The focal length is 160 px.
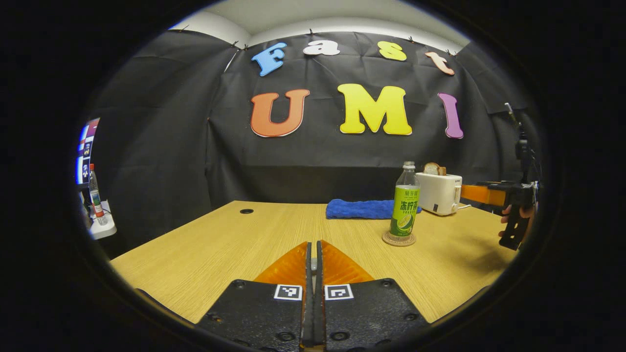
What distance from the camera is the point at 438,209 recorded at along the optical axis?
399 millimetres

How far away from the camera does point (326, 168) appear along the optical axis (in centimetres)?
65.5

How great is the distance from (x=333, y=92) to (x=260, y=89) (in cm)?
40.3

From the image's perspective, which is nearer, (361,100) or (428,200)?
(428,200)

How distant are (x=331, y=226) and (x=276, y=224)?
0.166m

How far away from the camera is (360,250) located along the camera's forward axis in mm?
292

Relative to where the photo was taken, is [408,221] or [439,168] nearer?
[408,221]

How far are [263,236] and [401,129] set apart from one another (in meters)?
0.700

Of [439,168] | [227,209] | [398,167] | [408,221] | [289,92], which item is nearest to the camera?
[408,221]

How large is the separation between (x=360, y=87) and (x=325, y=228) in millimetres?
710

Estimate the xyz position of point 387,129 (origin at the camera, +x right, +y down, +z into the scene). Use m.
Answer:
(0.324, -0.252, 0.598)

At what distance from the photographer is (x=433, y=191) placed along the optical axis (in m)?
0.432

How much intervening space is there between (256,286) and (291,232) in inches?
13.46

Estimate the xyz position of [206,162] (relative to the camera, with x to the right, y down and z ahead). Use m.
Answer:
(-0.572, -0.106, 0.696)

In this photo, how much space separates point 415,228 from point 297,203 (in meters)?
0.505

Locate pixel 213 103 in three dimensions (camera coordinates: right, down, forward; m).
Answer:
(-0.582, -0.505, 0.673)

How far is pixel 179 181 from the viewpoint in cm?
55.4

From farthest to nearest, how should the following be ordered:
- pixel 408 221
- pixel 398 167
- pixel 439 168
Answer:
pixel 398 167
pixel 439 168
pixel 408 221

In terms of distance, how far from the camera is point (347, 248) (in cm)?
30.4

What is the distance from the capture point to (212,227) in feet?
1.209

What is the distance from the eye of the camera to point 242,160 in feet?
2.299

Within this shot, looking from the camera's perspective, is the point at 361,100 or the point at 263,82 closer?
the point at 361,100

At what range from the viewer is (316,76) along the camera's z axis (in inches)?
25.69
